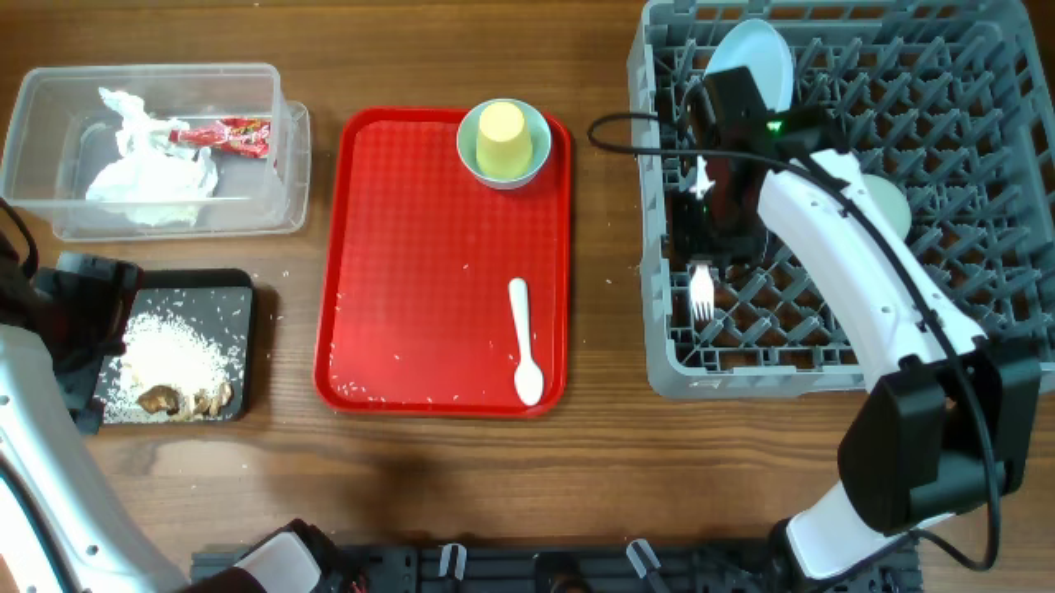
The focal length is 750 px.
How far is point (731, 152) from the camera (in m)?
0.57
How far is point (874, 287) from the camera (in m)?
0.47
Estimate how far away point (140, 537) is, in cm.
41.5
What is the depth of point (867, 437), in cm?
46.2
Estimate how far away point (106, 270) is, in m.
0.61
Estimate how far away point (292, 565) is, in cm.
63.9
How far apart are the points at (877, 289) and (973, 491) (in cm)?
13.6
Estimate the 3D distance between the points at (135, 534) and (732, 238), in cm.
52.5
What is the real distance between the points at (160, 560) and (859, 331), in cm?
43.6
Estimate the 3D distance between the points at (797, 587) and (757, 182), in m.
0.39
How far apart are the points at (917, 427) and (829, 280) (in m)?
0.12
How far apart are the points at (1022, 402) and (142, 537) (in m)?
0.51
